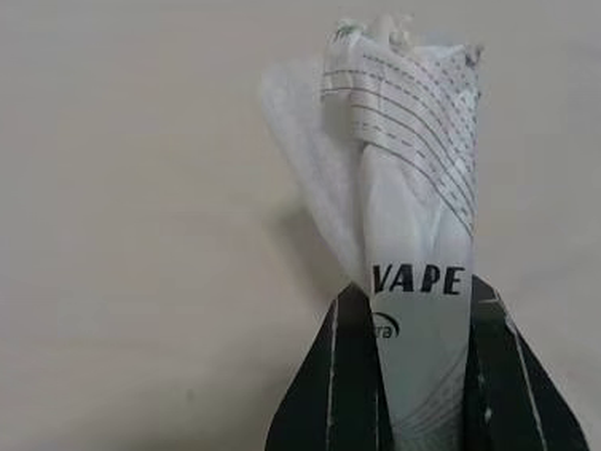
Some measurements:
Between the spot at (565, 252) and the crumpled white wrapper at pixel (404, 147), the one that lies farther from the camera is the spot at (565, 252).
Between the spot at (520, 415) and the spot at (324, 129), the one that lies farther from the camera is the spot at (324, 129).
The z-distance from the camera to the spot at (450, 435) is 2.8 inches.
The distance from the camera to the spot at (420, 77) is 3.4 inches.
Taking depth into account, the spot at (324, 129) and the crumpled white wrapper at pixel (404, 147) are 0.6 inches apart.
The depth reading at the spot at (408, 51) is 3.4 inches.
